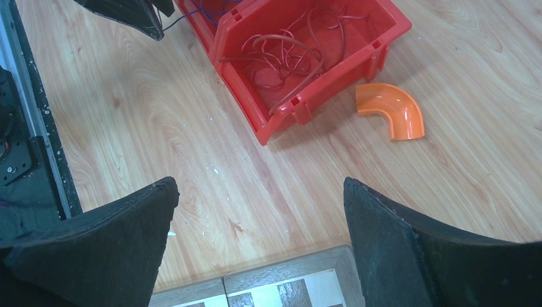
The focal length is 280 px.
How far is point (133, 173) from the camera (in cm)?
38.4
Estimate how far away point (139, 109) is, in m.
0.399
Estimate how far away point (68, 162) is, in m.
0.419
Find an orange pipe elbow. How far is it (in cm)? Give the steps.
Pixel: (383, 100)
Endpoints: (387, 84), (392, 140)
Size in the image = √((392 - 387)² + (140 - 84)²) = 56 px
Physical size ≈ 6.1 cm
Depth = focal length × physical size / size in the image = 280 × 6.1 / 56 = 30.5 cm
